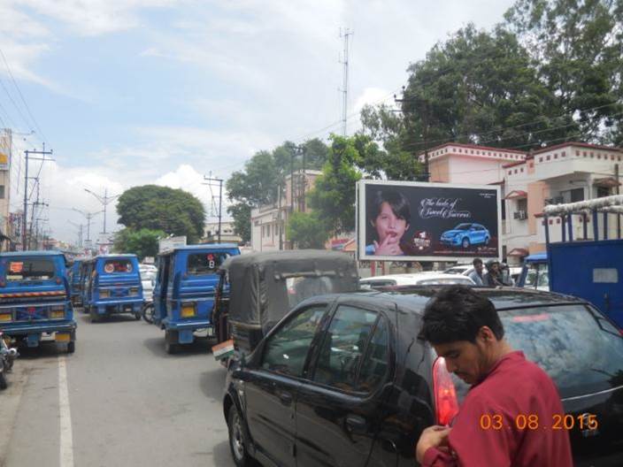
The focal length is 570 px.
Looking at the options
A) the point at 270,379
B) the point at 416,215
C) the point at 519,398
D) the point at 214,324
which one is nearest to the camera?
the point at 519,398

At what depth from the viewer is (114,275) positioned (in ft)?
61.9

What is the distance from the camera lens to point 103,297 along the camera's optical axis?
60.3 ft

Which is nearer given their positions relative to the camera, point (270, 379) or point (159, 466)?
point (270, 379)

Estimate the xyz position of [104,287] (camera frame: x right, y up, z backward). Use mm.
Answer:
(-6723, -1742, -18453)

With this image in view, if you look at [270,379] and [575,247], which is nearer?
[270,379]

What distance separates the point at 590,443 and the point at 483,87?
38.3 m

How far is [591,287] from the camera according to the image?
7.36 metres

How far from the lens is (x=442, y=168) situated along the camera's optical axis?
31891 millimetres

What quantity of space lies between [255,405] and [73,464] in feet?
7.29

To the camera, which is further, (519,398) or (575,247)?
(575,247)

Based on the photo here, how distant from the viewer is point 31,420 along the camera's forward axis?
7.04 meters

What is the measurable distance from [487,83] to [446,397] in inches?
1505

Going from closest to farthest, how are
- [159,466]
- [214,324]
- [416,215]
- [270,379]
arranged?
[270,379]
[159,466]
[214,324]
[416,215]

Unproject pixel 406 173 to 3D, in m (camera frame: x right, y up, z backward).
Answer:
(5.44, 3.41, -32.41)

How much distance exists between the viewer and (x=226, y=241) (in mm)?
65062

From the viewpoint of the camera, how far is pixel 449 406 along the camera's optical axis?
8.67 ft

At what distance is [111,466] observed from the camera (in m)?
5.32

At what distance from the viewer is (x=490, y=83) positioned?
37500 mm

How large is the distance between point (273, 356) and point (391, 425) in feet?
5.89

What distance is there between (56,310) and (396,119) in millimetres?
31511

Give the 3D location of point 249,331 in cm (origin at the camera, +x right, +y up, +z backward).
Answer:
(-87, -138, -799)

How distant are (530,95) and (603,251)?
3083 cm
